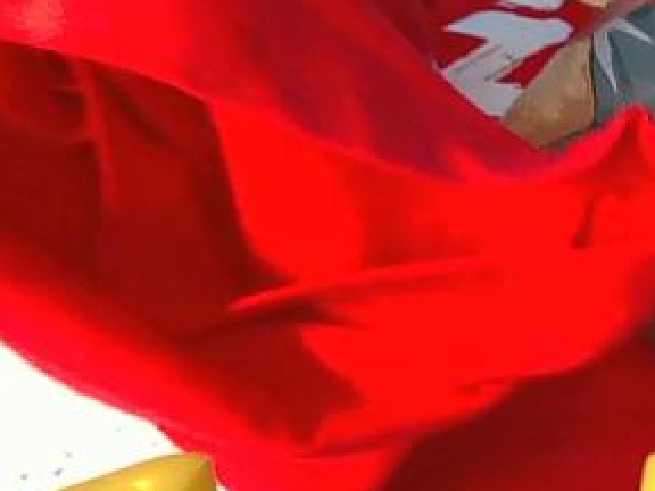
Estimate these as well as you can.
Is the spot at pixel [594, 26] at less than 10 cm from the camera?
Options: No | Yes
No
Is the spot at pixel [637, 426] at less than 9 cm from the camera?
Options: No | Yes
No
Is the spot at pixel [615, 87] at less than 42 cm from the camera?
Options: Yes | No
Yes
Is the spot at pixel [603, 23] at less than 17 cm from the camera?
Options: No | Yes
No
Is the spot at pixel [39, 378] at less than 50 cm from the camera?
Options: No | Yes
Yes
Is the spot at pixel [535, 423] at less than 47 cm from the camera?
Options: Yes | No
Yes
